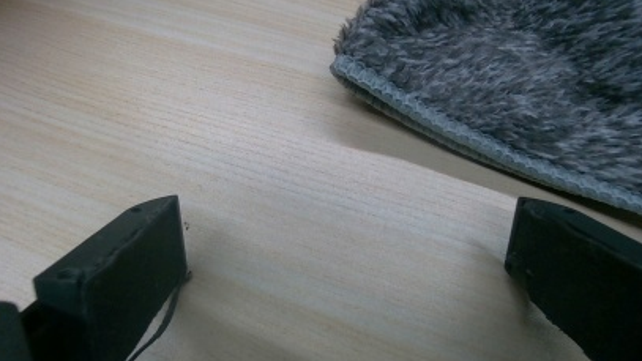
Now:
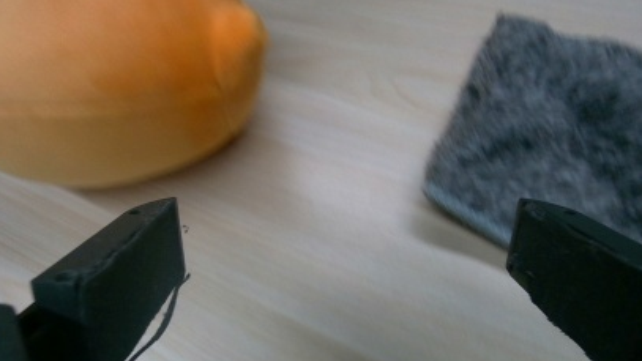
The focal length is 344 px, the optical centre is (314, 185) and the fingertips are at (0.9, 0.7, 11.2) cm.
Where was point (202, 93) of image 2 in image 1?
out of view
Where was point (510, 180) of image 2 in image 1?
[444, 56]
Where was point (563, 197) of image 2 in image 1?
[511, 73]
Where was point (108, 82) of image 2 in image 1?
out of view
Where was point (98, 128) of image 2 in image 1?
out of view
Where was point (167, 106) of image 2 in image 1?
out of view
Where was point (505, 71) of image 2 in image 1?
out of view
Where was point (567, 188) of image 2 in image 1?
[513, 63]
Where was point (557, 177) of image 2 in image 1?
[501, 51]
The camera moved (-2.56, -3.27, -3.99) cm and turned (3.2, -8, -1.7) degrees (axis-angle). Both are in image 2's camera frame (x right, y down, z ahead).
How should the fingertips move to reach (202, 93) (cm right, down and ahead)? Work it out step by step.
Same point in image 1: out of view, so can't triangulate
Depth by eye: about 13.5 cm
Right of the camera = (x - centre x) * depth / focal length = (202 - 314) * 13.5 / 344 = -4.4 cm
Down from the camera = (y - centre y) * depth / focal length = (93 - 185) * 13.5 / 344 = -3.6 cm
From the fingertips = (right, down, depth) - fingertips = (-4.4, -3.6, 13.5) - (0.9, 0.7, 11.2) = (-5.3, -4.3, 2.3) cm
Between the fingers? no
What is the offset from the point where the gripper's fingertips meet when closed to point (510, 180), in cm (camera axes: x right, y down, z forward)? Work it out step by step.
Same point in image 1: (444, 56)
Lens distortion: small
Corrected for the turn = (444, 56) rotated by (-3.2, 8, 1.7) degrees = (503, 75)
Parallax in y = 75 - 180 = -105 px
Pixels from centre = 75 - 185 = -110 px
Depth = (focal length * move down - pixels from centre * move ahead) / parallax = (344 * (-3.27) - (-110) * (-3.99)) / (-105) = (-1124.88 - 438.9) / (-105) = -1563.78 / (-105) = 14.9 cm
Right of the camera = (x - centre x) * depth / focal length = (510 - 314) * 14.9 / 344 = 8.5 cm
Down from the camera = (y - centre y) * depth / focal length = (180 - 185) * 14.9 / 344 = -0.2 cm
From the fingertips = (right, down, depth) - fingertips = (8.5, -0.2, 14.9) - (0.9, 0.7, 11.2) = (7.6, -0.9, 3.7) cm
Between the fingers? no
